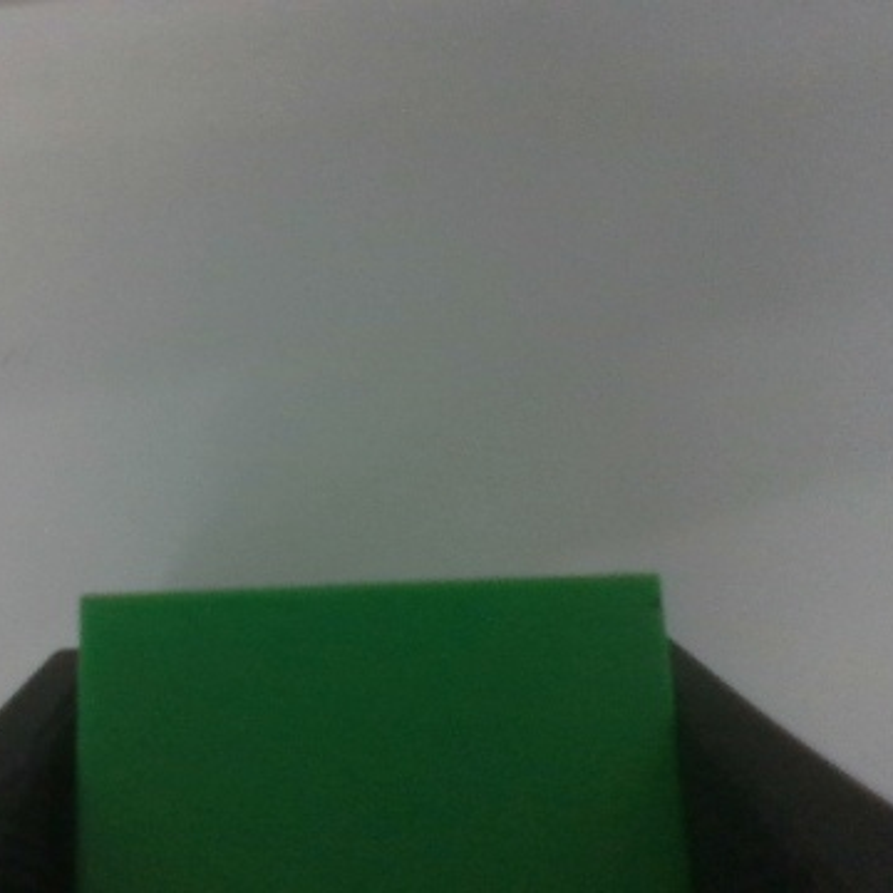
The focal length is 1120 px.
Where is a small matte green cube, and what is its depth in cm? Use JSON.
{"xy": [403, 735], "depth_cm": 9.7}
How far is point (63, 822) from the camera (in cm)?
9.9
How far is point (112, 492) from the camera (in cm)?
15.9
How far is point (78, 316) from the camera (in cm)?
16.3
